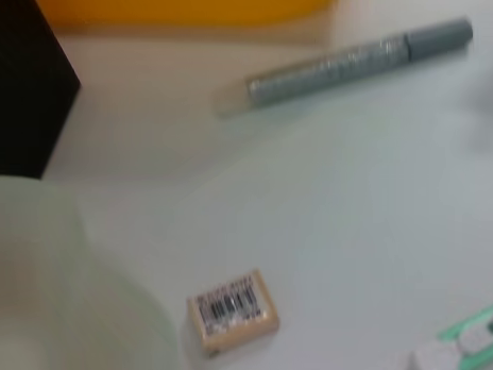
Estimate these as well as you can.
- Looking at the picture, what's the actual width of the small tan eraser at [235, 313]?
A) 10 mm B) 6 mm C) 18 mm D) 31 mm
- D
